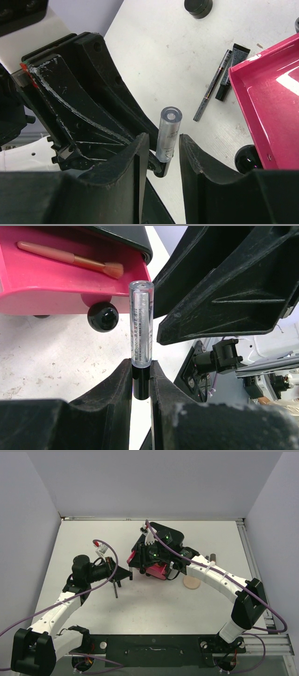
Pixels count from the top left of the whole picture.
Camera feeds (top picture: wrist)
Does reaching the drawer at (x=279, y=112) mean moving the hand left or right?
right
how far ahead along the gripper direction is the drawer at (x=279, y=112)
3.8 cm
